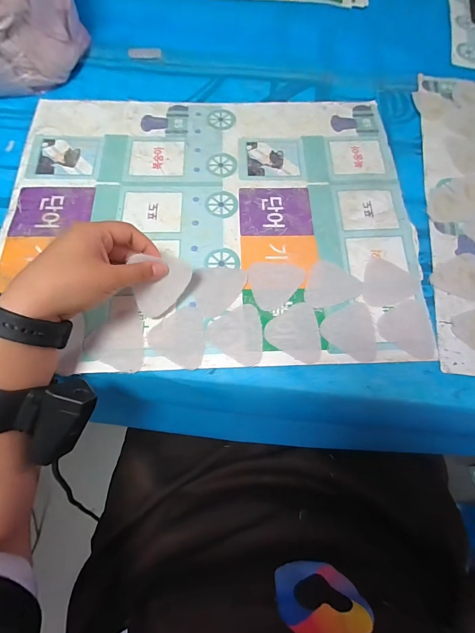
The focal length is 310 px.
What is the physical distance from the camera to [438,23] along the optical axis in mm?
537

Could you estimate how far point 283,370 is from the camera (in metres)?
0.306

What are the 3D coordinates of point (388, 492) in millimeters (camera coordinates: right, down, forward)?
(195, 228, 373)

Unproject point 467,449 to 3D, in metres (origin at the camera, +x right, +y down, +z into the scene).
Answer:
(0.259, 0.150, 0.322)

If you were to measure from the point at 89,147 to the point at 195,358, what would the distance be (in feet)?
1.052

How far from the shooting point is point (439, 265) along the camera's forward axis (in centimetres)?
35.0

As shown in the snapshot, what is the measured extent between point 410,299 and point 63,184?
1.410 ft

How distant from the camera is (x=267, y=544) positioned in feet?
1.065

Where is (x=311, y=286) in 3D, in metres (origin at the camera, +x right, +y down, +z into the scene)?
(0.083, -0.031, 0.345)

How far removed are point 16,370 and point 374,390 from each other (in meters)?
0.311

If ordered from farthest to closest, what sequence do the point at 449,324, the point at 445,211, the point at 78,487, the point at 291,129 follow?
the point at 78,487 → the point at 291,129 → the point at 445,211 → the point at 449,324

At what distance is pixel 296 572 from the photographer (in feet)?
0.789

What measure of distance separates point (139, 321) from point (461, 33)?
0.688 metres

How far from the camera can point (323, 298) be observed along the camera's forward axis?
1.110 feet

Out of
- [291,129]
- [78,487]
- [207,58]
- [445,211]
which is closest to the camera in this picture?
[445,211]

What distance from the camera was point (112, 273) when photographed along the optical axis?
0.275 m

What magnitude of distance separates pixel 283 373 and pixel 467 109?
475 millimetres

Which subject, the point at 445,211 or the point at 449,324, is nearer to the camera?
the point at 449,324

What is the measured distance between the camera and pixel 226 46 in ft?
1.732

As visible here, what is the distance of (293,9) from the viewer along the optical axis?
22.36 inches

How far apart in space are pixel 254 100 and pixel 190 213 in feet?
0.750

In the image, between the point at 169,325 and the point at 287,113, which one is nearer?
the point at 169,325
